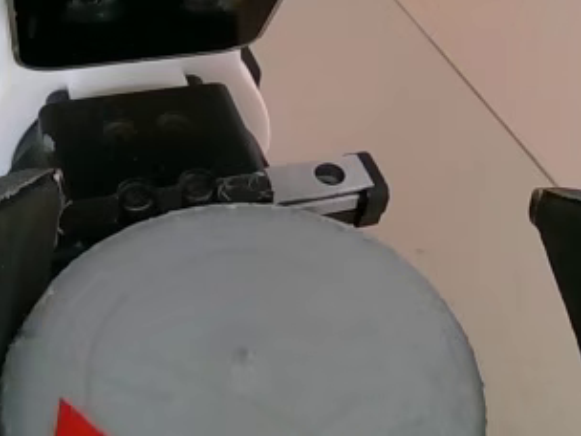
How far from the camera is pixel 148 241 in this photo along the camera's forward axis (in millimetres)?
81

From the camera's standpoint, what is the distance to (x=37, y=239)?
9.1 centimetres

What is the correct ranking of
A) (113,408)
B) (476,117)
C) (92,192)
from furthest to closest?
(476,117)
(92,192)
(113,408)

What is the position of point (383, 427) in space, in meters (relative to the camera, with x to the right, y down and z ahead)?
(0.009, 0.019, 0.074)

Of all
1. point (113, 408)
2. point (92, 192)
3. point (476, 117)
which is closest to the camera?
point (113, 408)

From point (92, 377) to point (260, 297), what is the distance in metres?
0.019

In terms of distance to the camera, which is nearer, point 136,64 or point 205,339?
point 205,339

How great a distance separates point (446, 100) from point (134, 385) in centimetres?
40.4

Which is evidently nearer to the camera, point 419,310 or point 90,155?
point 419,310

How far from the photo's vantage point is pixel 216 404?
0.073 metres

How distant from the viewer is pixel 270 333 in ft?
0.257

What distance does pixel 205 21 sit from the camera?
11.6cm

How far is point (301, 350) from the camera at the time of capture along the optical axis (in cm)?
7.8

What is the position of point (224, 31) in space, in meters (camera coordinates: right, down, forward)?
(-0.011, -0.031, 0.122)

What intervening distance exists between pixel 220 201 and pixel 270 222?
4.3 cm

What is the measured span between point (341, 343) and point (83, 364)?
26 millimetres

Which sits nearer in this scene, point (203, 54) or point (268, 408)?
point (268, 408)

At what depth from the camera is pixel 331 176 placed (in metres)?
0.151

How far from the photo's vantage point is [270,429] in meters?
0.073

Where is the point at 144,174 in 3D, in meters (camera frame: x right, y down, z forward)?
(-0.026, -0.008, 0.131)

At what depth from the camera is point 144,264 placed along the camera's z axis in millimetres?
80

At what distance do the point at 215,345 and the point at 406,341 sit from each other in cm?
1.9
